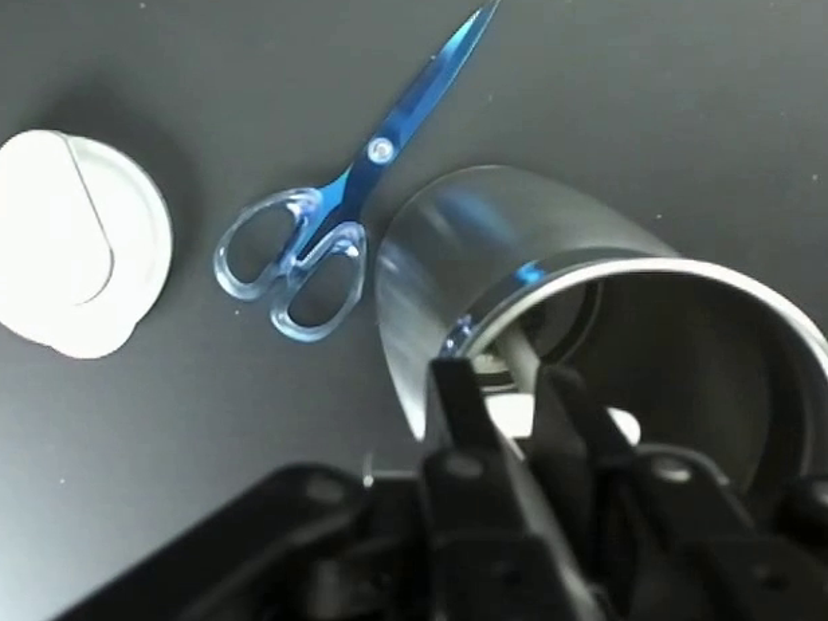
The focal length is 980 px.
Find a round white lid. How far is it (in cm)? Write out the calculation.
Pixel: (63, 217)
Edges: (25, 338), (102, 143)
Size in the image = sqrt((102 - 25)^2 + (338 - 143)^2) = 210 px
Physical size ≈ 8.9 cm
Depth = focal length * physical size / size in the image = 980 * 8.9 / 210 = 41.5 cm
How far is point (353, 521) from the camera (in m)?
0.12
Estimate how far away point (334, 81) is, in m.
0.41
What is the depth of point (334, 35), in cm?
40.2
